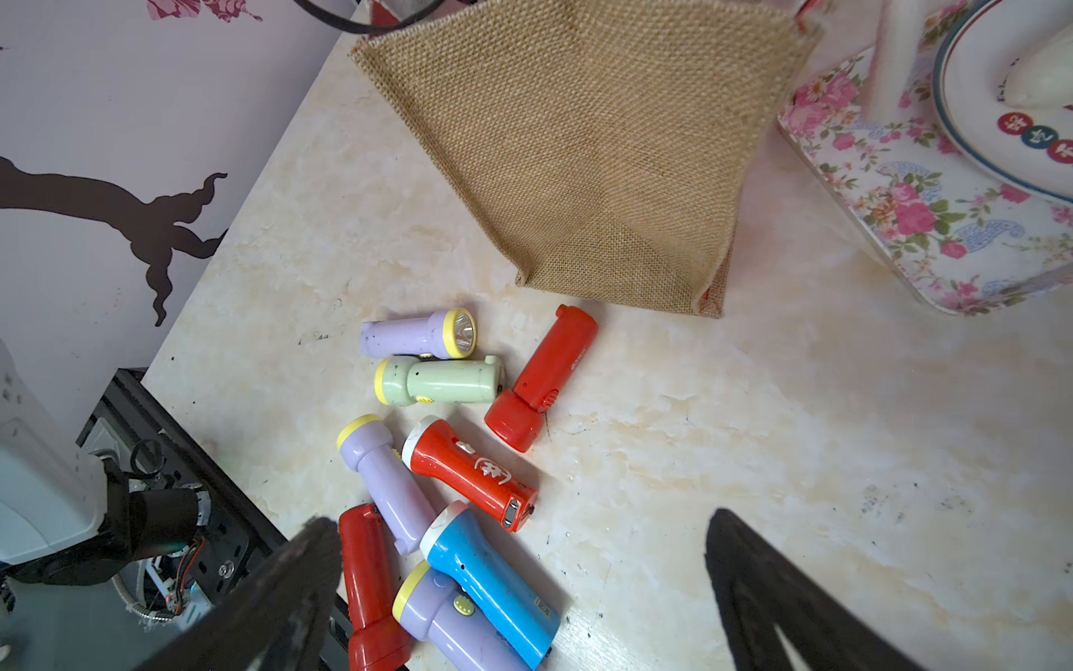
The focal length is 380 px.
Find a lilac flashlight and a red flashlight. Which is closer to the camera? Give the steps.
Lilac flashlight: pixel (441, 334), depth ~ 35.0 cm
Red flashlight: pixel (516, 413), depth ~ 30.8 cm
Depths: 30.8 < 35.0
Closer: red flashlight
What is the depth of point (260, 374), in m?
0.475
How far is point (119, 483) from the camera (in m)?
0.370
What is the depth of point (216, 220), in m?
0.625
